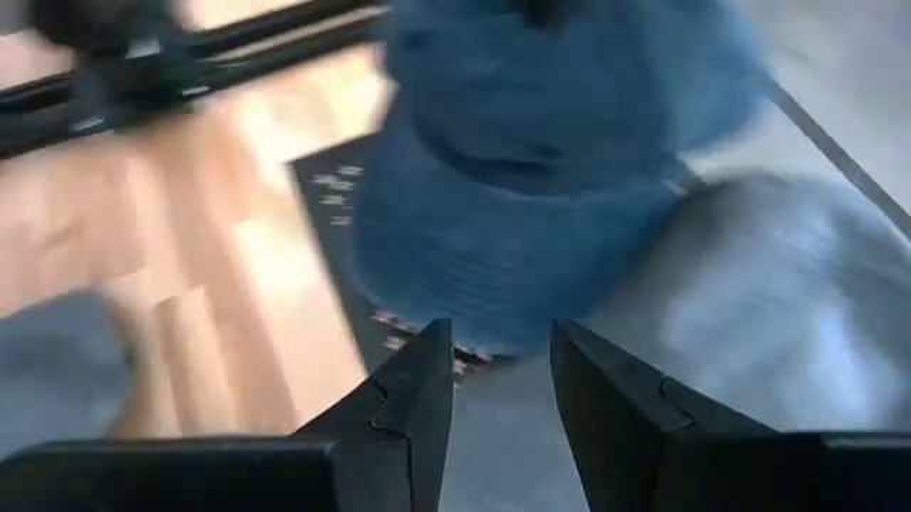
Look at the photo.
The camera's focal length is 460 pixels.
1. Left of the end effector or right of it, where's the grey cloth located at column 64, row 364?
Left
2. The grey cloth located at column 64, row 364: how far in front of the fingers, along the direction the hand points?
19.3 cm
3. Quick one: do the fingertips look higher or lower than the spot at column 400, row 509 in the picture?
Higher
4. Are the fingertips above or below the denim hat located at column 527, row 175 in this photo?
Below
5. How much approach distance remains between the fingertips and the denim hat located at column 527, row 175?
10.7 cm
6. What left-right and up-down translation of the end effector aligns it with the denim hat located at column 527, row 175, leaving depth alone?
1.7 cm right / 1.8 cm up
